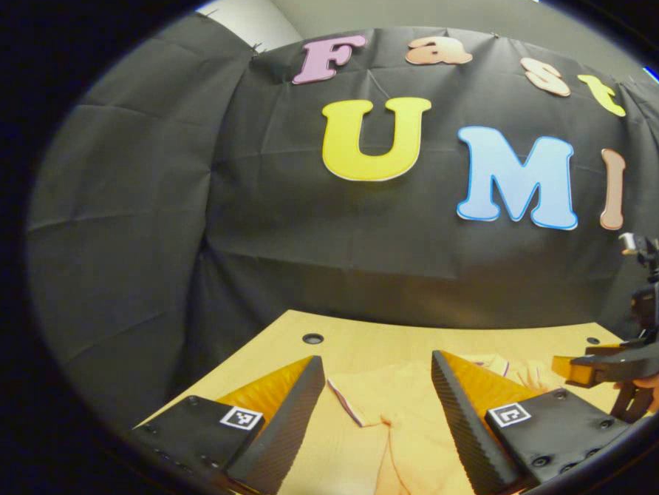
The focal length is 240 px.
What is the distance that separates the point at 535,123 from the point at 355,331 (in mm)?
986

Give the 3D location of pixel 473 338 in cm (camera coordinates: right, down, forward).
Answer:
(40.6, 30.6, 54.8)

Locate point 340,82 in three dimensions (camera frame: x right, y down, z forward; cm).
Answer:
(0.1, -74.5, 73.1)

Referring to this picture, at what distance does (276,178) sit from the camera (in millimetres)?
809

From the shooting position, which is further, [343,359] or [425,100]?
[425,100]

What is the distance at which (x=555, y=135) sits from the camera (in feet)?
1.39

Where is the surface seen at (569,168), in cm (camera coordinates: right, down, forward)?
(74.7, -31.2, 41.8)

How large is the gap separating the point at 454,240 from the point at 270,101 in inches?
38.49

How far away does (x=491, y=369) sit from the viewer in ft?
1.25

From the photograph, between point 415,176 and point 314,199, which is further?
point 314,199

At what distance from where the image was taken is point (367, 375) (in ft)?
1.47

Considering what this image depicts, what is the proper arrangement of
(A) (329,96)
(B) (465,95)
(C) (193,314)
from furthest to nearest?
1. (C) (193,314)
2. (A) (329,96)
3. (B) (465,95)

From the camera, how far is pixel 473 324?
596 millimetres

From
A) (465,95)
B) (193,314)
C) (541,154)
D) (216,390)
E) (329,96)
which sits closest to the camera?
(216,390)

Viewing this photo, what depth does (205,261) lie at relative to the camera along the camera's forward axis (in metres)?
0.94

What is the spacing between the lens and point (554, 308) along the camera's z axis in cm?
49.1

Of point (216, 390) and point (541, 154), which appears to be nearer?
point (216, 390)

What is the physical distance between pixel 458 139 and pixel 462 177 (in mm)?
147

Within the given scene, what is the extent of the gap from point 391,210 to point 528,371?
63.0 centimetres

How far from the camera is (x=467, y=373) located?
9.5 cm

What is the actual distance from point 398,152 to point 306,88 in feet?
1.78

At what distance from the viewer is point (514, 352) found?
17.08 inches

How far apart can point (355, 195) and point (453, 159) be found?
326 millimetres
